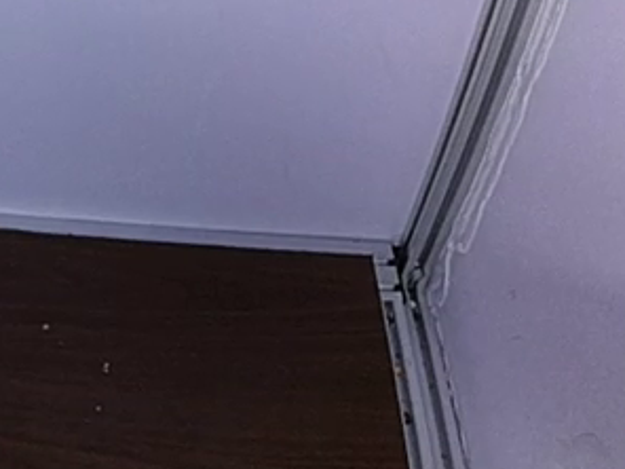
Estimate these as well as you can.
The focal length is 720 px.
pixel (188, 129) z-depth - 0.55 m
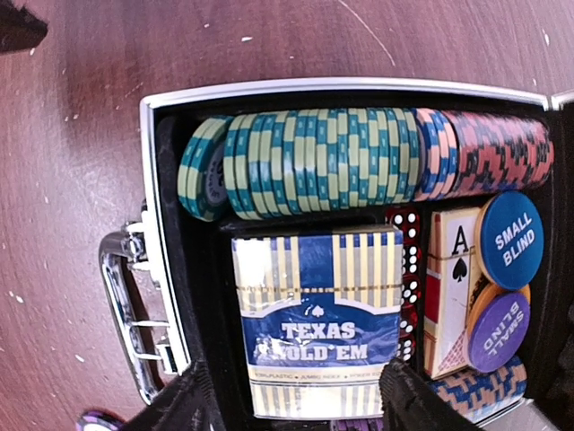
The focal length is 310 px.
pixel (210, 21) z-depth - 0.13 m
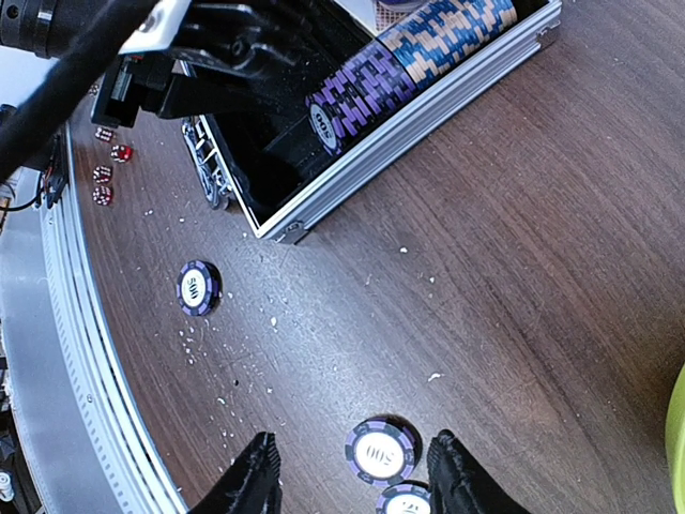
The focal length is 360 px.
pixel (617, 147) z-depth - 0.14 m
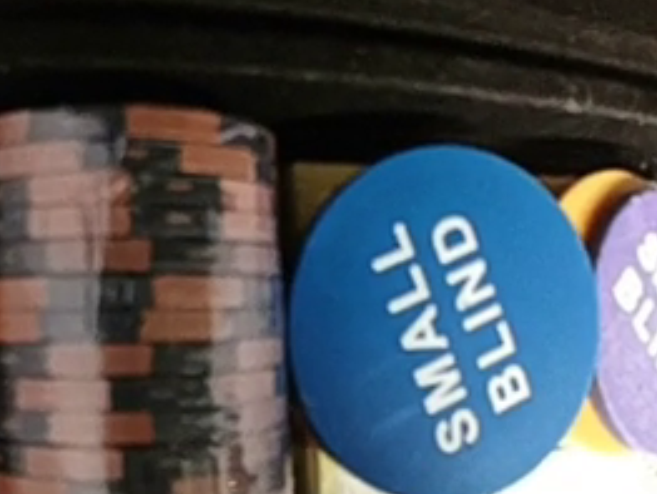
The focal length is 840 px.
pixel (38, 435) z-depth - 0.08 m
